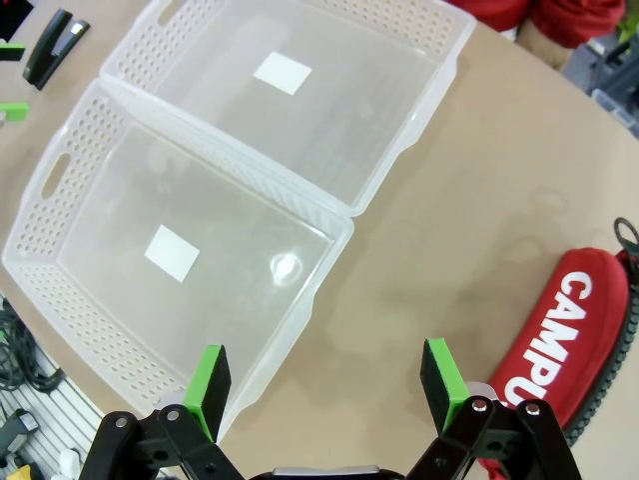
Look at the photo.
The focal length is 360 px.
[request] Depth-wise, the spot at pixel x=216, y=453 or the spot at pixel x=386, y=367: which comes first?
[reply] spot at pixel x=216, y=453
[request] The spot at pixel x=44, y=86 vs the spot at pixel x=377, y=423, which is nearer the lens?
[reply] spot at pixel x=377, y=423
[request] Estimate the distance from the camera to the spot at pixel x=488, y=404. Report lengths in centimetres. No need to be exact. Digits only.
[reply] 9
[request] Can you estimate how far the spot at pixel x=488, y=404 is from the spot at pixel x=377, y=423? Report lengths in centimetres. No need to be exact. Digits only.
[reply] 23
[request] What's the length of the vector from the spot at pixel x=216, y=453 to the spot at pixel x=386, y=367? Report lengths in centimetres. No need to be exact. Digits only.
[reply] 24
